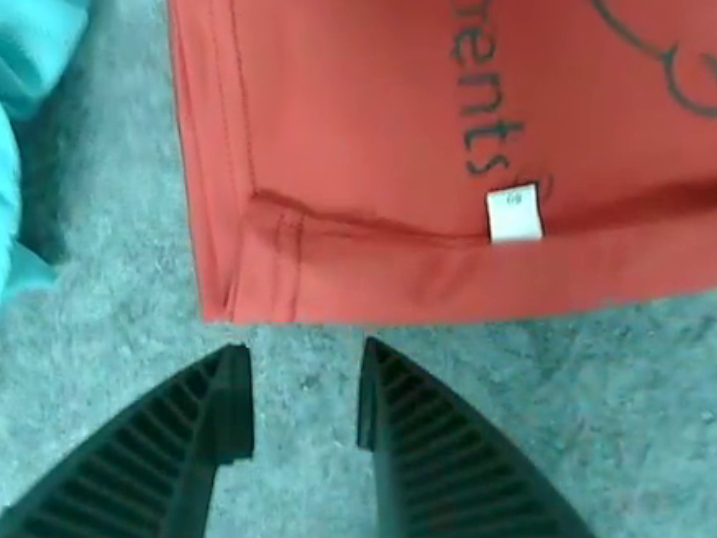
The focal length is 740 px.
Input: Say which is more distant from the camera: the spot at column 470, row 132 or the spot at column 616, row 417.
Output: The spot at column 616, row 417
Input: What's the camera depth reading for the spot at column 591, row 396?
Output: ~257 mm
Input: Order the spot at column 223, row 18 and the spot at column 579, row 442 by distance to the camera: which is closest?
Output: The spot at column 223, row 18
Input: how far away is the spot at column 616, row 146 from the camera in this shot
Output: ~229 mm
